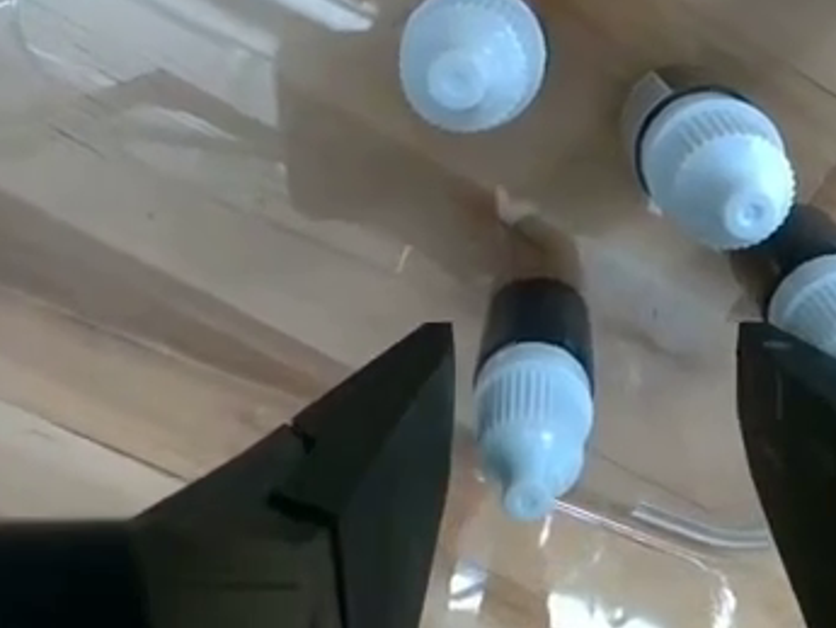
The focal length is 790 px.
1. If the white cap located at [471, 49] stays put and the small bottle located at [701, 139] is nudged sideways toward it, is the small bottle located at [701, 139] nudged right or left?
(A) left
(B) right
(A)
2. Suppose the white cap located at [471, 49] is pushed on its left side, camera view. Does it slide toward the small bottle located at [701, 139]?
(A) no
(B) yes
(B)
